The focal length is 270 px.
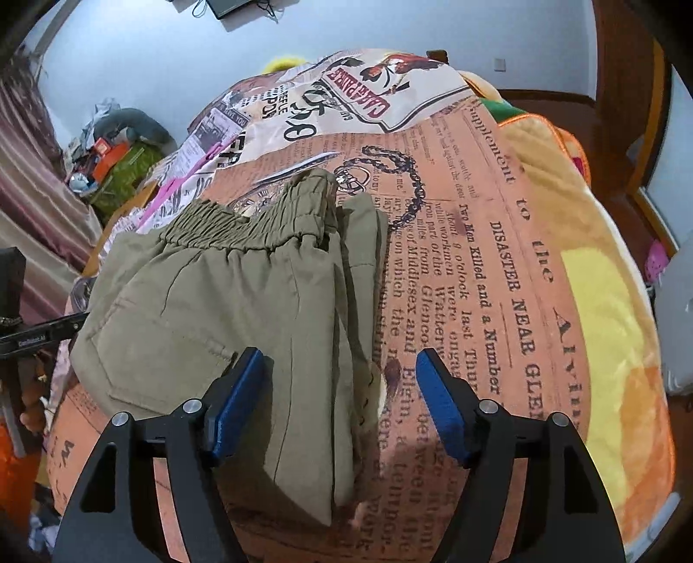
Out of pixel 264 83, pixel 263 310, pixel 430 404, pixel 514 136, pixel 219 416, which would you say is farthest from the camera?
pixel 264 83

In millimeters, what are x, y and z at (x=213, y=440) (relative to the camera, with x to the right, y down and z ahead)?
(-36, 43, 61)

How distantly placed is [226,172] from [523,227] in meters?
0.401

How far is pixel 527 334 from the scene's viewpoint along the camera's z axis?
4.85 inches

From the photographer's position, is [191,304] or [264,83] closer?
[191,304]

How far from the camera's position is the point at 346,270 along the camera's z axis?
0.481 feet

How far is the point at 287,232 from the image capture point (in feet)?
0.494

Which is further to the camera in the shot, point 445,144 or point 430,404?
point 445,144

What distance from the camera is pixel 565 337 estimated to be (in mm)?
115

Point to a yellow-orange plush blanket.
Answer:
(607,303)

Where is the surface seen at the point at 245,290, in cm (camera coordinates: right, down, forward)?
(-5.0, 0.1, 13.8)

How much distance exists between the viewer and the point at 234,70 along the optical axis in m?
1.022

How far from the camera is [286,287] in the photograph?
0.135m

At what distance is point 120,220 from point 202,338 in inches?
21.56

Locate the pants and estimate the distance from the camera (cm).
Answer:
(216,312), 13.2 cm

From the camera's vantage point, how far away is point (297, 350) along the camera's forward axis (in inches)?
4.47

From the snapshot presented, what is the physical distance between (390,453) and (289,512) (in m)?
0.051

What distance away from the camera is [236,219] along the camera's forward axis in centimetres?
19.2

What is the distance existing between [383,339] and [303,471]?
77 millimetres
